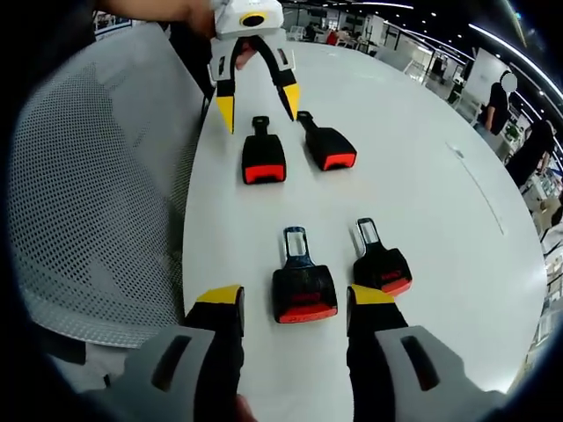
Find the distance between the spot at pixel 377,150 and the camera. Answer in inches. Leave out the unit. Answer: 11.2
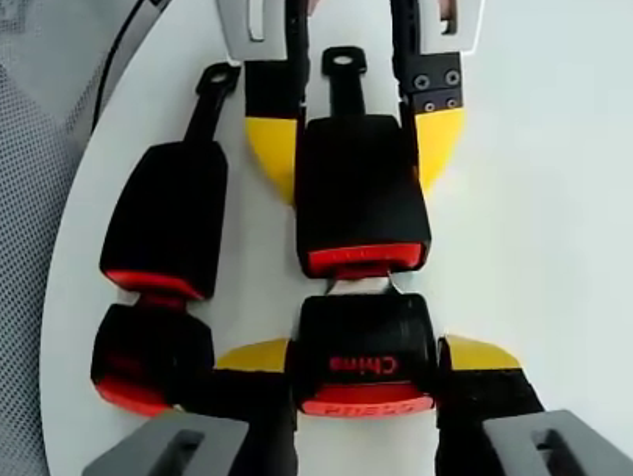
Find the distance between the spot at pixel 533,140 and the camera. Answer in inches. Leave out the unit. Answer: 6.4
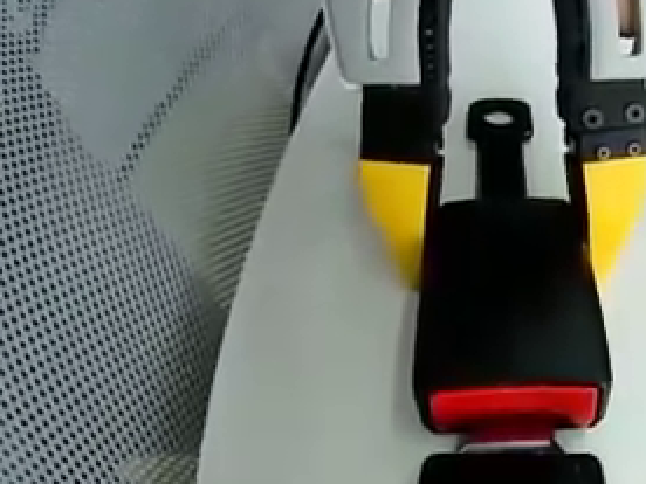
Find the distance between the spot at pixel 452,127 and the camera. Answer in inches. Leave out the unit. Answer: 8.5
